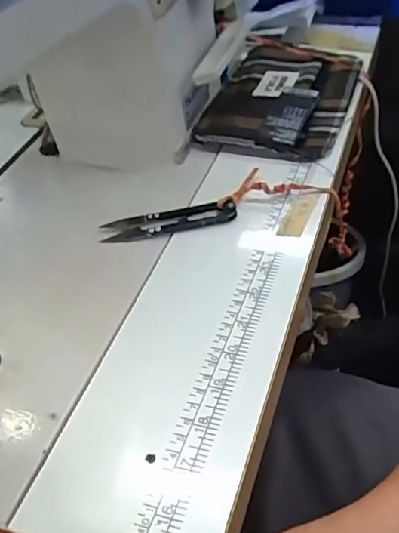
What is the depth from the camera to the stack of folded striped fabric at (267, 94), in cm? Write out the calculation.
Edges: (213, 98), (343, 120)
True span across the view ≈ 12.8 cm
Span in the image = sqrt((343 - 213)^2 + (120 - 98)^2) = 132 px
Focal length ≈ 530 px
Depth = focal length * true span / span in the image = 530 * 12.8 / 132 = 51.4 cm
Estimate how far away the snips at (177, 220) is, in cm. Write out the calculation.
Edges: (101, 240), (237, 213)
True span across the view ≈ 10.6 cm
Span in the image = sqrt((237 - 101)^2 + (240 - 213)^2) = 139 px
Depth = focal length * true span / span in the image = 530 * 10.6 / 139 = 40.4 cm
